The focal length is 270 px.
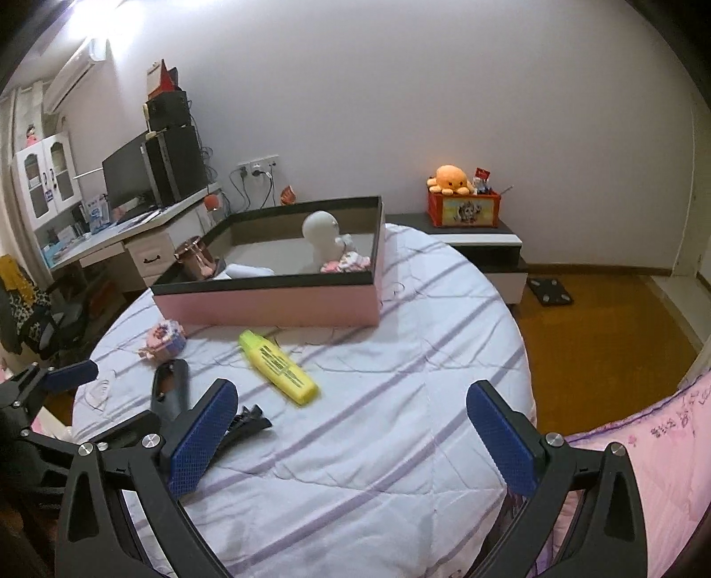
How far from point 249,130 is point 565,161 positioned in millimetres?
1724

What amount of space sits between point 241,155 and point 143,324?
1242mm

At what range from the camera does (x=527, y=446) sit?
0.196 feet

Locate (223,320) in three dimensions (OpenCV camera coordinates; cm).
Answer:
(-14.2, 1.8, 28.6)

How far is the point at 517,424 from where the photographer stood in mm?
71

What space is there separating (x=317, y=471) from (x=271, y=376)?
0.291 ft

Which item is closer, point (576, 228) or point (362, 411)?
point (362, 411)

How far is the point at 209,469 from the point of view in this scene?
0.15 m

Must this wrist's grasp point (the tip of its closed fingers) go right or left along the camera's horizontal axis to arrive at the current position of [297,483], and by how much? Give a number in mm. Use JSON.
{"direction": "left", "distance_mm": 34}

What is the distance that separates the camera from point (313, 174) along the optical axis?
126.7cm

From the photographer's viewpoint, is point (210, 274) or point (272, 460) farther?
point (210, 274)

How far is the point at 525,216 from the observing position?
4.179 feet

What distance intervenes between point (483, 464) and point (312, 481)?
0.353 ft

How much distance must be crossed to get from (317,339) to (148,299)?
327 mm

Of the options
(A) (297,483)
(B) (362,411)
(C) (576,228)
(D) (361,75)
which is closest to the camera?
(A) (297,483)

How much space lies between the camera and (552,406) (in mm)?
782

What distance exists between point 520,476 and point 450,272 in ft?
0.91

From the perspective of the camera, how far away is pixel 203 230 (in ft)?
3.87

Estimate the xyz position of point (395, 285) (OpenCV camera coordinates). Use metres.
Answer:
(0.051, -0.022, 0.306)

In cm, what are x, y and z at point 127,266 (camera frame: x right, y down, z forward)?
(-187.4, -32.7, 172.9)

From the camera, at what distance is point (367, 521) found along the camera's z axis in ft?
0.39

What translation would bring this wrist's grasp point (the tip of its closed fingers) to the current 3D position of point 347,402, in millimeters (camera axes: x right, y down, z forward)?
(-3, 35, 64)

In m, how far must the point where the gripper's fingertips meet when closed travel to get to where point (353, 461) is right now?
0.07

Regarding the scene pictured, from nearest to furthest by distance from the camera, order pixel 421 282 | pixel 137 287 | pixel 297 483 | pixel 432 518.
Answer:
pixel 432 518
pixel 297 483
pixel 421 282
pixel 137 287

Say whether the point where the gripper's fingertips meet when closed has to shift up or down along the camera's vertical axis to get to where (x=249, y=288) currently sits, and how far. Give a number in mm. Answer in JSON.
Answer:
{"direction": "up", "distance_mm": 53}

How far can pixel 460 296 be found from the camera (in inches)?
10.77
